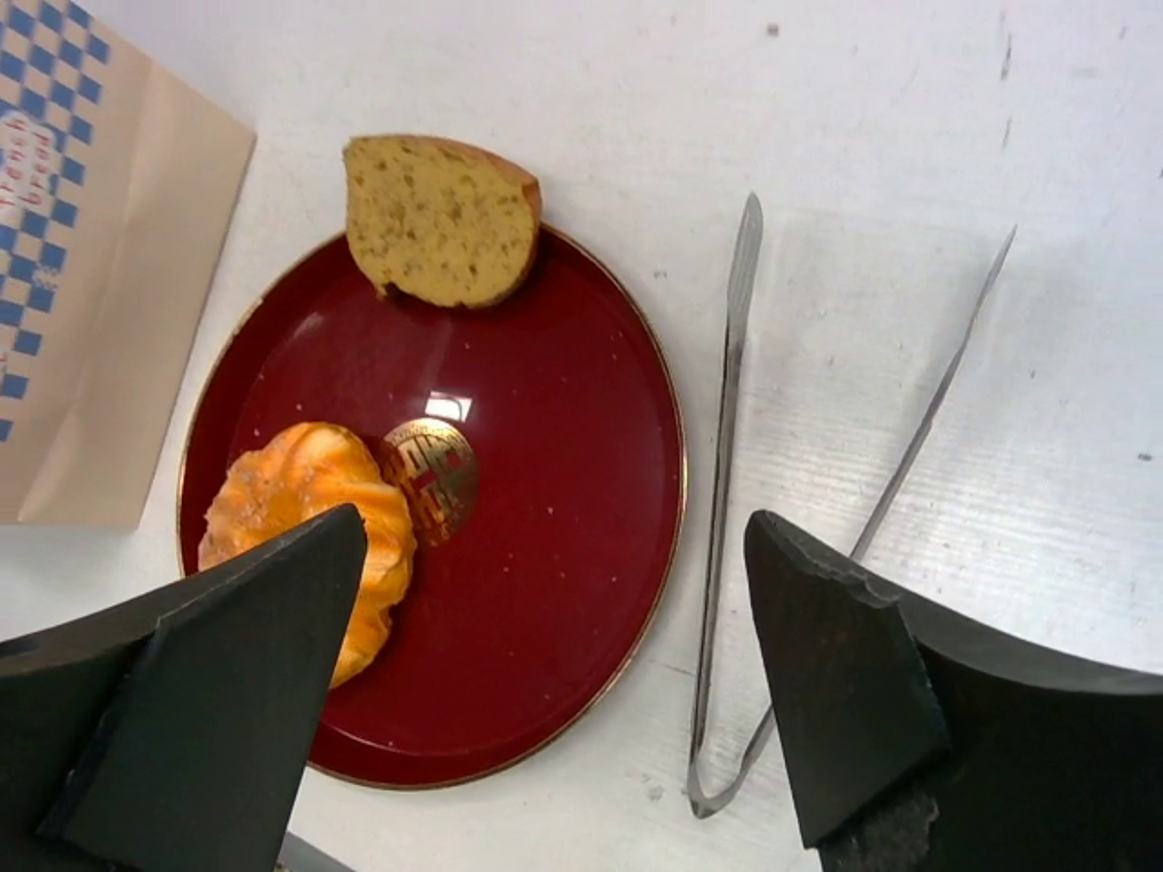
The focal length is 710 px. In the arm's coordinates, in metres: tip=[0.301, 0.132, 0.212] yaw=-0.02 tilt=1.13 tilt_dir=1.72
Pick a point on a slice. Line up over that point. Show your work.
Slice: at (442, 213)
Where the gripper would land: (714, 568)
Gap right in the picture ≈ -0.120 m
Gap up in the picture ≈ 0.173 m
Picture right, in the arm's axes = (cos(yaw), sin(yaw)) = (cos(-0.02), sin(-0.02)) = (1.000, -0.020)
Picture up, in the arm's axes = (-sin(yaw), cos(yaw)) = (0.020, 1.000)
Move = gap right × picture right + gap up × picture up = -0.120 × (1.000, -0.020) + 0.173 × (0.020, 1.000) = (-0.117, 0.175) m
Goal = tip + move = (0.301, 0.132) + (-0.117, 0.175) = (0.184, 0.307) m
Length of the move = √((-0.117)² + 0.175²) = 0.211 m
Lined up before the move (within 0.02 m)? 0.211 ≥ 0.02, so no
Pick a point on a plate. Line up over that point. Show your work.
Plate: at (522, 418)
Where the gripper would land: (714, 568)
Gap right in the picture ≈ -0.097 m
Gap up in the picture ≈ 0.078 m
Picture right, in the arm's axes = (cos(yaw), sin(yaw)) = (cos(-0.02), sin(-0.02)) = (1.000, -0.020)
Picture up, in the arm's axes = (-sin(yaw), cos(yaw)) = (0.020, 1.000)
Move = gap right × picture right + gap up × picture up = -0.097 × (1.000, -0.020) + 0.078 × (0.020, 1.000) = (-0.095, 0.080) m
Goal = tip + move = (0.301, 0.132) + (-0.095, 0.080) = (0.206, 0.212) m
Length of the move = √((-0.095)² + 0.080²) = 0.124 m
Lined up before the move (within 0.02 m)? 0.124 ≥ 0.02, so no
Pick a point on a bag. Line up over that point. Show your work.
Bag: at (122, 164)
Where the gripper would land: (714, 568)
Gap right in the picture ≈ -0.320 m
Gap up in the picture ≈ 0.229 m
Picture right, in the arm's axes = (cos(yaw), sin(yaw)) = (cos(-0.02), sin(-0.02)) = (1.000, -0.020)
Picture up, in the arm's axes = (-sin(yaw), cos(yaw)) = (0.020, 1.000)
Move = gap right × picture right + gap up × picture up = -0.320 × (1.000, -0.020) + 0.229 × (0.020, 1.000) = (-0.315, 0.235) m
Goal = tip + move = (0.301, 0.132) + (-0.315, 0.235) = (-0.014, 0.367) m
Length of the move = √((-0.315)² + 0.235²) = 0.393 m
Lined up before the move (within 0.02 m)? 0.393 ≥ 0.02, so no
